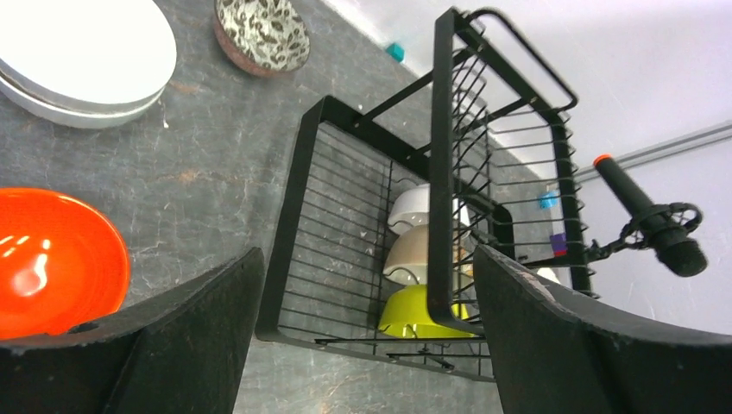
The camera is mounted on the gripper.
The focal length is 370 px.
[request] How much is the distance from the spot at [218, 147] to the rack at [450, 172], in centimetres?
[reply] 27.4 centimeters.
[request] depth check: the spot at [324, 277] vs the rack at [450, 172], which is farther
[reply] The spot at [324, 277].
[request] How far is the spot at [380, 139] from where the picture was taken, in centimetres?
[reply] 51.3 centimeters.
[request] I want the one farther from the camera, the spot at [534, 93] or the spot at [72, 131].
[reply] The spot at [534, 93].
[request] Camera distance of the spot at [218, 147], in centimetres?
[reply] 40.5 centimeters.
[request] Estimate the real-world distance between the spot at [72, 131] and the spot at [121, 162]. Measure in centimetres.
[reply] 4.3 centimeters.
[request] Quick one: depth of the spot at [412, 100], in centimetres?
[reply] 67.5 centimeters.
